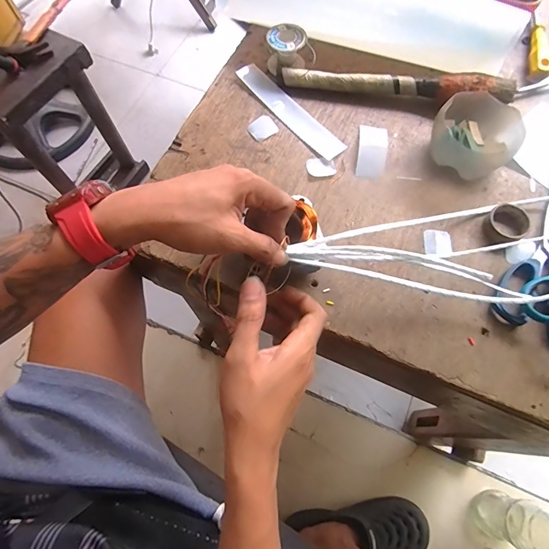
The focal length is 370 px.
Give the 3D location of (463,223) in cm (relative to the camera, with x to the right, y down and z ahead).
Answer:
(21.4, -5.7, 41.3)

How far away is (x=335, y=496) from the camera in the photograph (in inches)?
28.58

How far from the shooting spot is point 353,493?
72.6 centimetres

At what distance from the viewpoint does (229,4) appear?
53.9 centimetres

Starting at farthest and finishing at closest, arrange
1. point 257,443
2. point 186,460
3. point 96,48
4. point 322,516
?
1. point 96,48
2. point 322,516
3. point 186,460
4. point 257,443

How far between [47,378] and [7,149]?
126.5 centimetres

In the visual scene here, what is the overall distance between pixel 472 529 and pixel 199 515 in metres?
0.613

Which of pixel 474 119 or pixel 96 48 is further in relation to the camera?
pixel 96 48

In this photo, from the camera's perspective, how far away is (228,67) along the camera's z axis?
1.639 feet

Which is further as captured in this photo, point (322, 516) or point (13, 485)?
point (322, 516)

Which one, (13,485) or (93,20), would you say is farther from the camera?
(93,20)

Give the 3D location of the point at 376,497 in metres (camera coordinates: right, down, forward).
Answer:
(0.200, 0.437, 0.717)

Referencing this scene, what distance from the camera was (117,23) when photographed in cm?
151.1

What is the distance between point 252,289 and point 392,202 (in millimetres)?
220

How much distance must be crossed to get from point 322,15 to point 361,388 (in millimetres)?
808

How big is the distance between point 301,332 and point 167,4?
5.537 feet

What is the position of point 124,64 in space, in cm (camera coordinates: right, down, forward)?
(-57.2, -79.7, 139.3)

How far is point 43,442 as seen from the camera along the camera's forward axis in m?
0.390

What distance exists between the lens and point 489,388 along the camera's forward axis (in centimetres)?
34.5

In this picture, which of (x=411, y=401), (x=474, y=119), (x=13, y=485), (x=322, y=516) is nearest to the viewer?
(x=13, y=485)

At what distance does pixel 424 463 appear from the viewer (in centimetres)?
76.0

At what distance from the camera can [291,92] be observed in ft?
1.600

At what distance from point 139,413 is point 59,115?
4.080 feet
